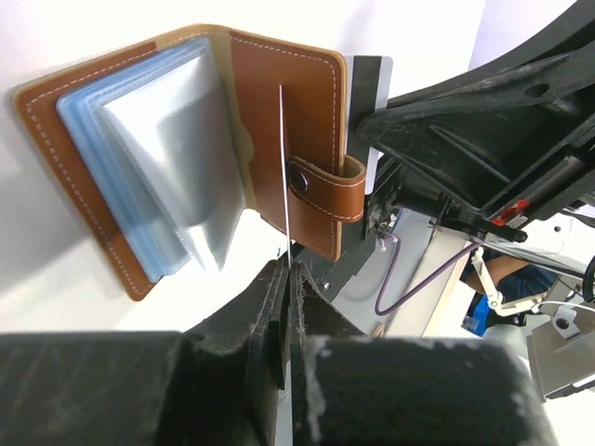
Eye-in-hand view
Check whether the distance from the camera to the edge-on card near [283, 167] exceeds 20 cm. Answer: no
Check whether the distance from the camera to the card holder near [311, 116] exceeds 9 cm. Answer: yes
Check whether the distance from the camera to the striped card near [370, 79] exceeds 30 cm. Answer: no
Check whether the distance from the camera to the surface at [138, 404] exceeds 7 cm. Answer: no
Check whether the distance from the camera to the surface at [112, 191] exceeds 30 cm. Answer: no
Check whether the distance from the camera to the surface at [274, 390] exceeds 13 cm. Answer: no
